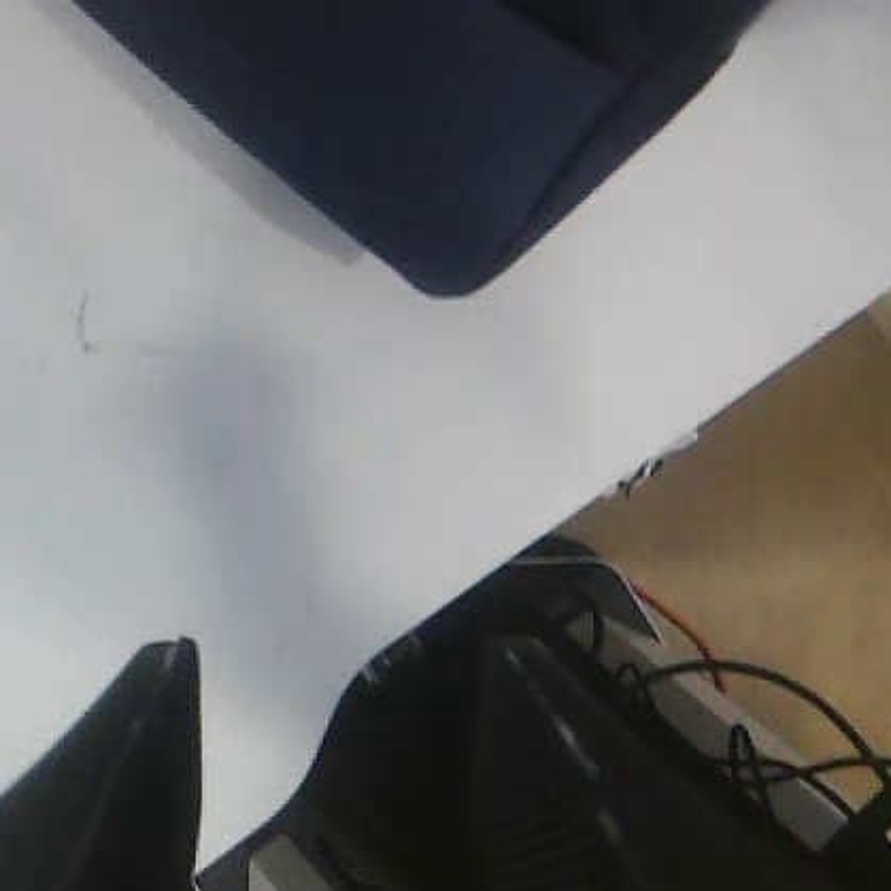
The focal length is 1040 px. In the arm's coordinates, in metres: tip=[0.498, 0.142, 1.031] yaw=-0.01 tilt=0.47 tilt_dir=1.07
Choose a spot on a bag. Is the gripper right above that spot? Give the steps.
Bag: pixel (432, 94)
Where the gripper would land: (161, 569)
Gap right in the image: about 0.052 m
Gap up in the image: about 0.126 m
Image right, in the arm's axes = (cos(yaw), sin(yaw)) = (cos(-0.01), sin(-0.01)) = (1.000, -0.010)
Image up, in the arm's axes = (-sin(yaw), cos(yaw)) = (0.010, 1.000)
Move = gap right * image right + gap up * image up = 0.052 * (1.000, -0.010) + 0.126 * (0.010, 1.000) = (0.053, 0.125) m
Goal = tip + move = (0.498, 0.142) + (0.053, 0.125) = (0.551, 0.267) m
Distance to move = sqrt(0.053^2 + 0.125^2) = 0.136 m
Lined up (within 0.02 m)? 0.136 >= 0.02, so no
